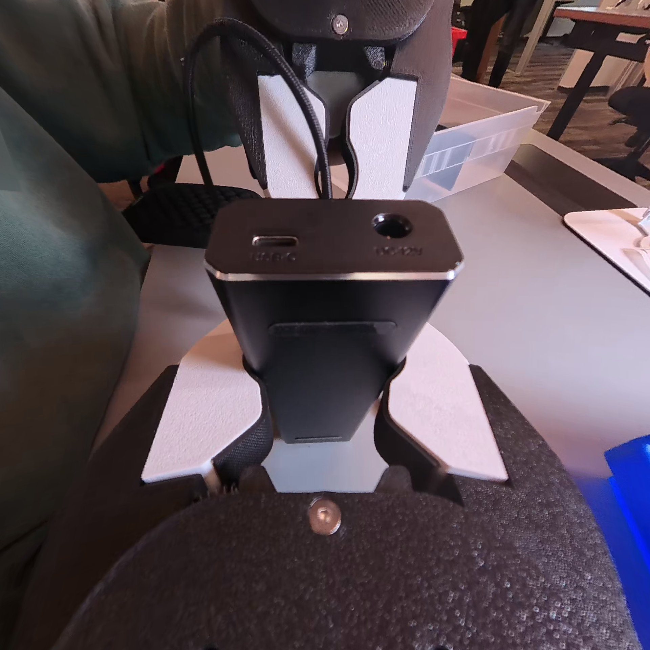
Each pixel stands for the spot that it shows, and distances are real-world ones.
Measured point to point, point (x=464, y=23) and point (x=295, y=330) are 437.6 centimetres apart.
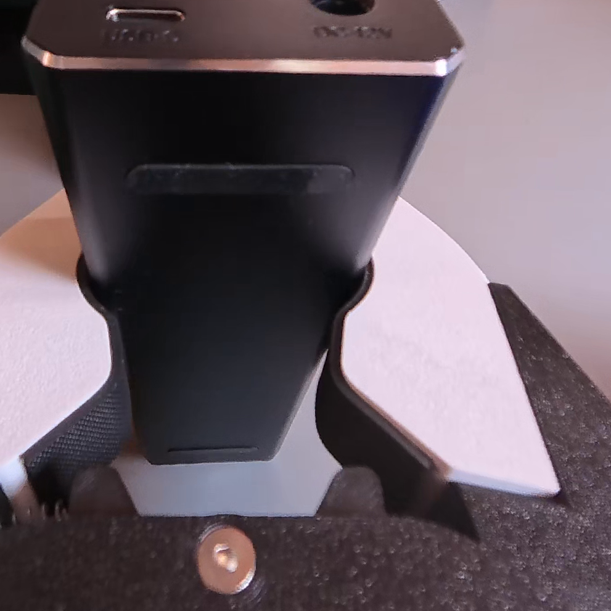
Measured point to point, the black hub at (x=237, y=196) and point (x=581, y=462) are 5.5 centimetres apart.
